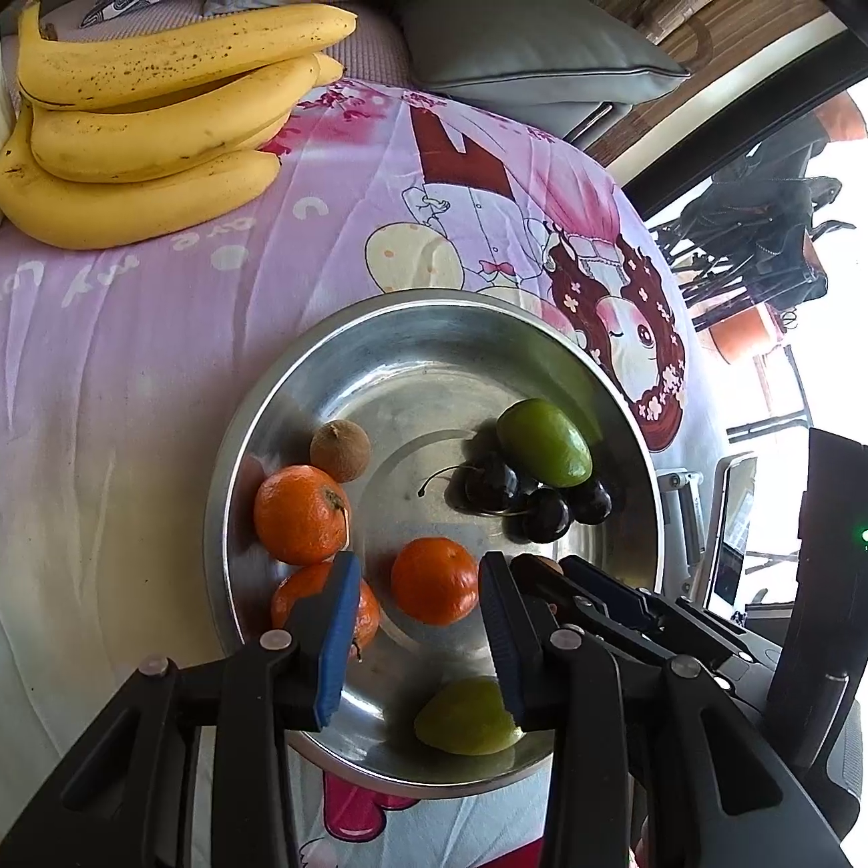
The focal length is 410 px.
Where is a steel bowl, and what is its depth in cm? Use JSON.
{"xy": [419, 366], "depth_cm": 19.4}
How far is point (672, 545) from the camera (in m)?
0.250
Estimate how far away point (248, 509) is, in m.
0.136
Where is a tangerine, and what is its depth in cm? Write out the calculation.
Position in the image: (301, 511)
Opposite edges: (297, 564), (305, 465)
Size in pixels = √((305 − 297)² + (564 − 465)²) = 99 px
Physical size ≈ 3.5 cm
Distance from the camera = focal length × physical size / size in pixels = 410 × 3.5 / 99 = 14.5 cm
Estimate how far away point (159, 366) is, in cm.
14.6
